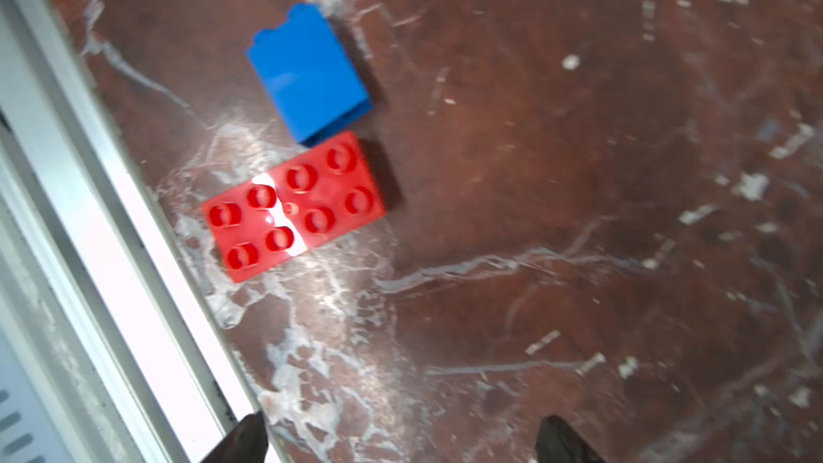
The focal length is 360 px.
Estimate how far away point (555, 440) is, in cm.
8.2
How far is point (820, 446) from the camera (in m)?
0.144
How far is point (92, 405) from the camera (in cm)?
16.2
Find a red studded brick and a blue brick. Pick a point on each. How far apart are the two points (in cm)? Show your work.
Red studded brick: at (295, 206), depth ≈ 13.2 cm
Blue brick: at (308, 70), depth ≈ 13.3 cm
Gap across the image ≈ 4.7 cm
Depth gap = 13.3 - 13.2 = 0.1 cm
Distance = sqrt(gap across the image^2 + depth gap^2) = sqrt(4.7^2 + 0.1^2) = 4.7 cm
